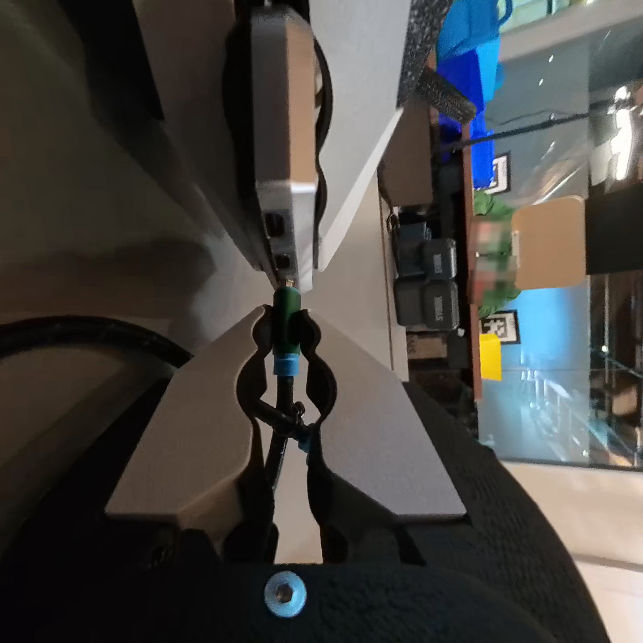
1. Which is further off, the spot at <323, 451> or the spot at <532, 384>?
the spot at <532, 384>
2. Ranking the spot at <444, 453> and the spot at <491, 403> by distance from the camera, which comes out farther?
the spot at <491, 403>
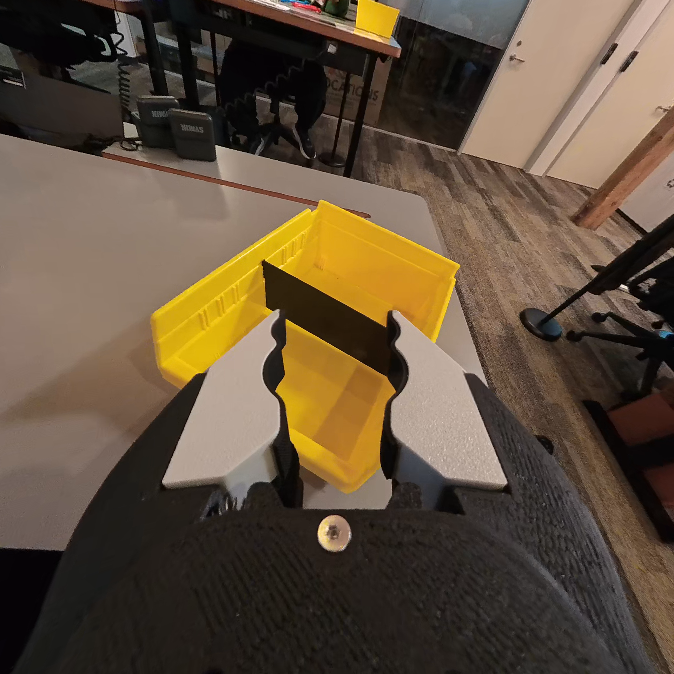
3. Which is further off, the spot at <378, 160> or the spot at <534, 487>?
the spot at <378, 160>
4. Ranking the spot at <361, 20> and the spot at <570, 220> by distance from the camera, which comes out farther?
the spot at <570, 220>
